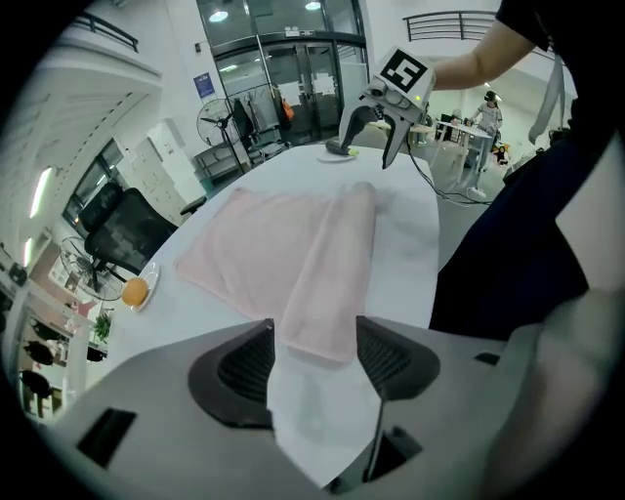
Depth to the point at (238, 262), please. Roughly 26.7 cm.
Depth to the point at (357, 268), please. Roughly 20.9 cm.
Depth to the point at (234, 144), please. Roughly 220.5 cm.
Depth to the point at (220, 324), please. Roughly 19.8 cm.
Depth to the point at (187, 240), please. Roughly 35.1 cm.
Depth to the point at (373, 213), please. Roughly 27.3 cm.
